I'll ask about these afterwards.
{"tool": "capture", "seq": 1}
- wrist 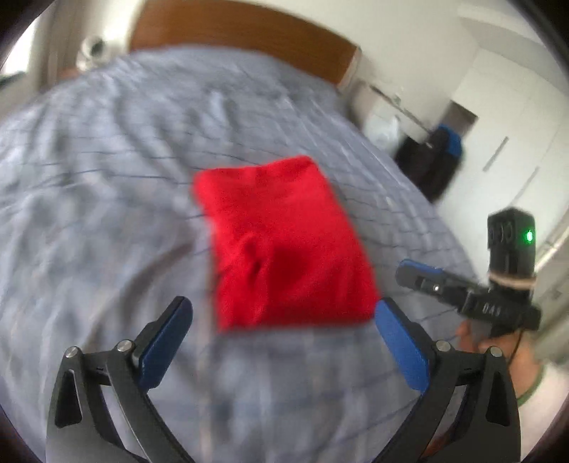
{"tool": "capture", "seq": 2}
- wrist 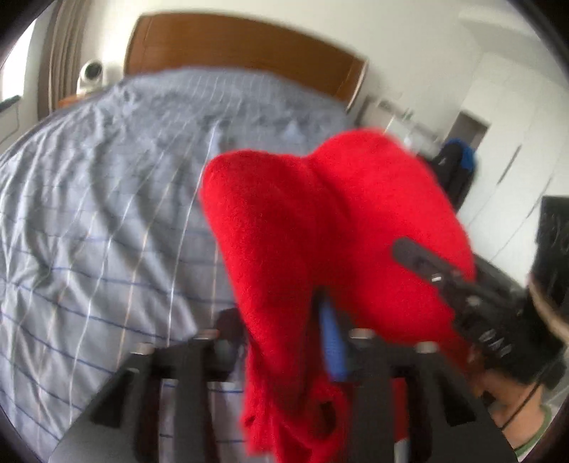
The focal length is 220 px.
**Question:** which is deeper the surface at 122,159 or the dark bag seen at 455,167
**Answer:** My answer is the dark bag seen at 455,167.

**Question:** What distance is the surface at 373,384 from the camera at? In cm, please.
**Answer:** It's roughly 5.0cm from the lens.

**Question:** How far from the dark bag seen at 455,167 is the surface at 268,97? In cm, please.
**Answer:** Roughly 156.8cm in a straight line.

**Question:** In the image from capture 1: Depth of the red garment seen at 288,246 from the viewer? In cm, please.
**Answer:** Around 21.7cm.

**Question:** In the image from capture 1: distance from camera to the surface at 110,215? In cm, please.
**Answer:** The surface at 110,215 sits about 19.2cm away.

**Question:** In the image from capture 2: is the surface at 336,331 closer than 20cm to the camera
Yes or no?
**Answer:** yes

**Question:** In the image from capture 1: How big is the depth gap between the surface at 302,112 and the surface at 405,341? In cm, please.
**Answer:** Looks like 70.3cm.

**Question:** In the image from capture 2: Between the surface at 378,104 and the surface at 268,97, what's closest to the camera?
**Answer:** The surface at 268,97 is nearer the lens.

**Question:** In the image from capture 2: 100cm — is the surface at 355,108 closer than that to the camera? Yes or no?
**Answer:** no

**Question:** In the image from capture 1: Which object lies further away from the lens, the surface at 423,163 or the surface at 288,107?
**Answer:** Farther: the surface at 423,163

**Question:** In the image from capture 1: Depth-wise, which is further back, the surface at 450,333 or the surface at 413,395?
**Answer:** That would be the surface at 450,333.

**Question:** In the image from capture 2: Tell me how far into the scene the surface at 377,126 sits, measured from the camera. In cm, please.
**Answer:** The camera is 143.5cm from the surface at 377,126.

